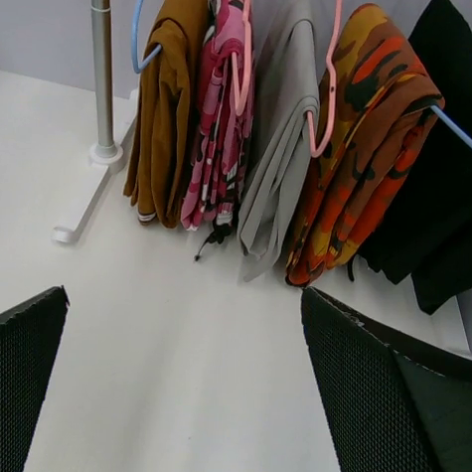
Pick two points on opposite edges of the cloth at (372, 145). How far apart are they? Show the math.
True span ≈ 25.4 cm
Edges: (344, 262), (400, 32)
Apparent span = √((400 − 344)² + (262 − 32)²) = 237 px
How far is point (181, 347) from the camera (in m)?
0.478
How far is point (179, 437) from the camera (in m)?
0.417
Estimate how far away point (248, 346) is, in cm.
48.6
